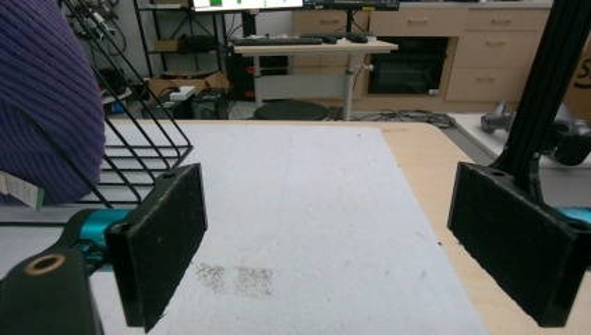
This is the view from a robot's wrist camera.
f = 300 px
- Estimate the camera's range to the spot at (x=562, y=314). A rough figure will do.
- 7 cm or so.
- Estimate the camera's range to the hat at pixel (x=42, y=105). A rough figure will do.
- 20 cm or so.
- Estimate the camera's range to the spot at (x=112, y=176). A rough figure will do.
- 31 cm or so.
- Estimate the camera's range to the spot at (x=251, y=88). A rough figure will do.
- 296 cm or so.
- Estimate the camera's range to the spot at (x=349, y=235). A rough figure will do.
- 23 cm or so.
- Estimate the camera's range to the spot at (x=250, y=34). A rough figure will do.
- 181 cm or so.
